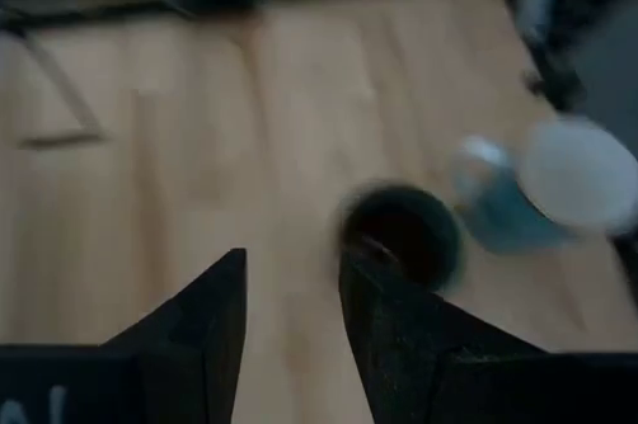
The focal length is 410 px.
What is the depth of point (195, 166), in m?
0.457
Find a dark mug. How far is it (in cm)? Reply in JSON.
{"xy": [400, 231], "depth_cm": 37.0}
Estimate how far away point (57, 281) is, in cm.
41.7
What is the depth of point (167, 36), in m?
0.522
